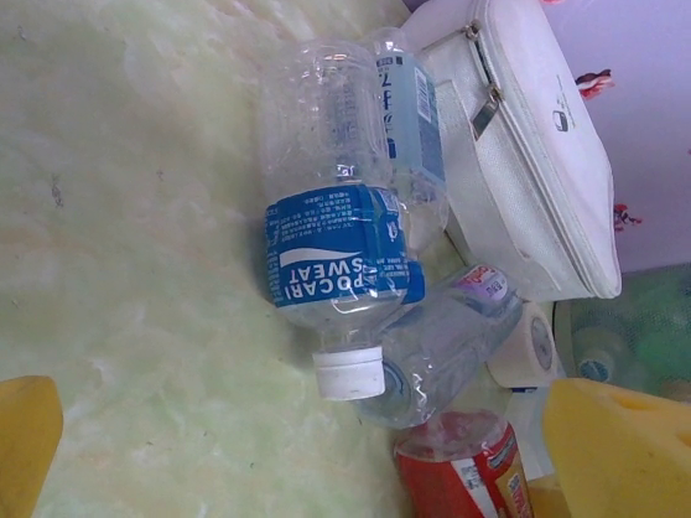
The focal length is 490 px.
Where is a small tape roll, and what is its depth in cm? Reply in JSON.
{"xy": [524, 351], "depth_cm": 37.1}
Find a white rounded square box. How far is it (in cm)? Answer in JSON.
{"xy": [530, 134], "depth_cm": 31.4}
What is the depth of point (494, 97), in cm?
30.6
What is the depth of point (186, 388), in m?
0.192
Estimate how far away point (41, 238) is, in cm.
16.6
